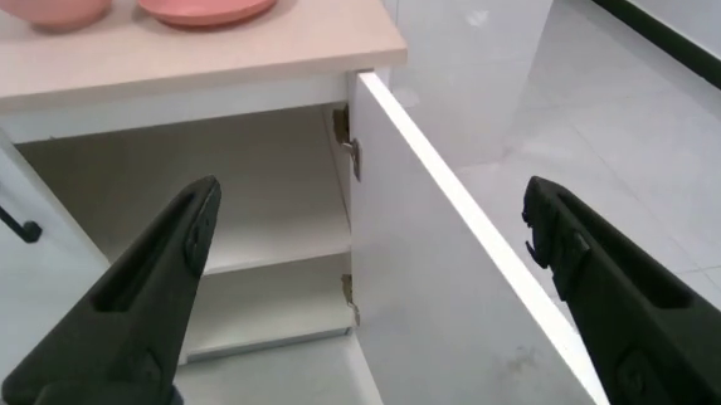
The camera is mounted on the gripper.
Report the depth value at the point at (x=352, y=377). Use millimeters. Close to 939 mm.
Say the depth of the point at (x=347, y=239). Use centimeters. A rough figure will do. 69 cm, roughly.
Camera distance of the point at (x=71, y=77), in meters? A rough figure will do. That's 0.37 m.
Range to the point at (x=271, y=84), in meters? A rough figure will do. Approximately 0.41 m.
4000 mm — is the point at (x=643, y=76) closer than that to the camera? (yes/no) yes
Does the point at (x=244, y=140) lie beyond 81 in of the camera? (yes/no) no
